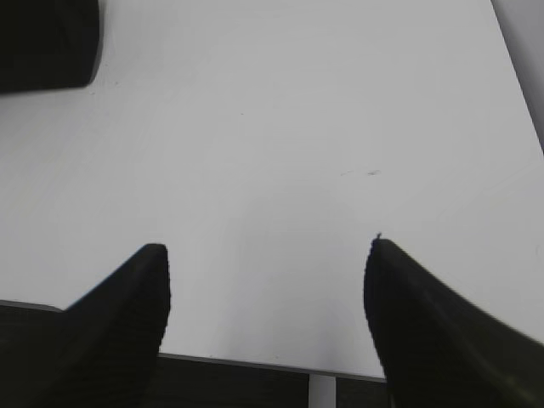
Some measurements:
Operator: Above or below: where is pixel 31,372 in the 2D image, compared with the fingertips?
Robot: below
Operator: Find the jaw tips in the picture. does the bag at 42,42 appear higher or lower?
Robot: higher
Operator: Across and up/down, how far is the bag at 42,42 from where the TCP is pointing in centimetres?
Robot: left 19.7 centimeters, up 3.6 centimeters
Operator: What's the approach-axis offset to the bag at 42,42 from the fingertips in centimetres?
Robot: about 30.2 centimeters
